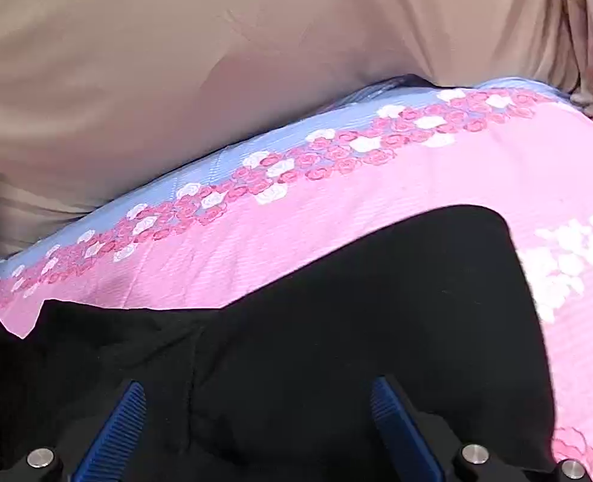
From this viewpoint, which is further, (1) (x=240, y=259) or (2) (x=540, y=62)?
(2) (x=540, y=62)

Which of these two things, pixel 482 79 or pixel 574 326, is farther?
pixel 482 79

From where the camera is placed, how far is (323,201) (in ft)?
1.256

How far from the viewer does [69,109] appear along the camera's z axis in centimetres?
45.0

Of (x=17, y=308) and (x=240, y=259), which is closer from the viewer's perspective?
(x=240, y=259)

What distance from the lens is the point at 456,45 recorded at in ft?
1.478

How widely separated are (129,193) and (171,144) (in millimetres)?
143

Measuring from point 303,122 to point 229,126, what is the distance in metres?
0.114

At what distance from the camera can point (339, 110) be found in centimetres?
56.0

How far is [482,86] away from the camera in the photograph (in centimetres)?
48.7

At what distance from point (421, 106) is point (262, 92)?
0.229 meters

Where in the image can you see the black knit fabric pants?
(350, 371)

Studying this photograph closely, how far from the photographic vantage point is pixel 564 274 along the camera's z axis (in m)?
0.210

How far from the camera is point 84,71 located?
0.415m

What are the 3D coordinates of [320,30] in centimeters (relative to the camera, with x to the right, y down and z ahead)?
(3.9, -28.9, 45.8)

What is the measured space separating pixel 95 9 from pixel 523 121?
0.548 meters

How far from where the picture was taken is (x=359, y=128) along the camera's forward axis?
495 millimetres

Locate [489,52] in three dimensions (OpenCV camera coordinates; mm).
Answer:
(290, -284, 452)

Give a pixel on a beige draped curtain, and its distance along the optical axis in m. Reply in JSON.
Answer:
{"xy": [77, 39], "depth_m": 0.379}
